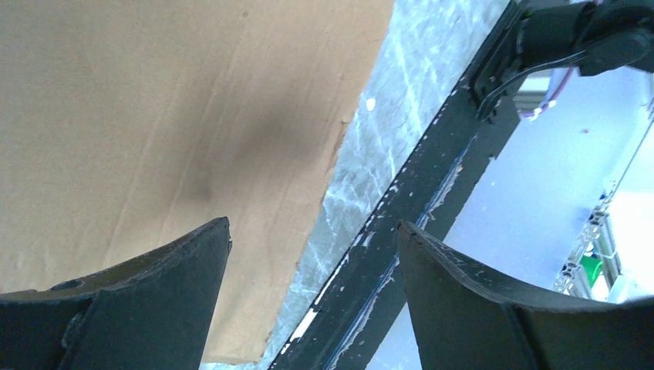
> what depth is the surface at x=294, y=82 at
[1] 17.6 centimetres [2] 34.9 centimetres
1
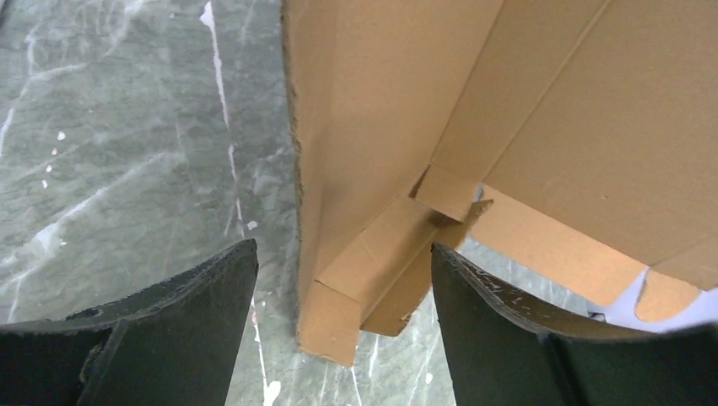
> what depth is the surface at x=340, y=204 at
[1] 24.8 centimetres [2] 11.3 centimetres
1
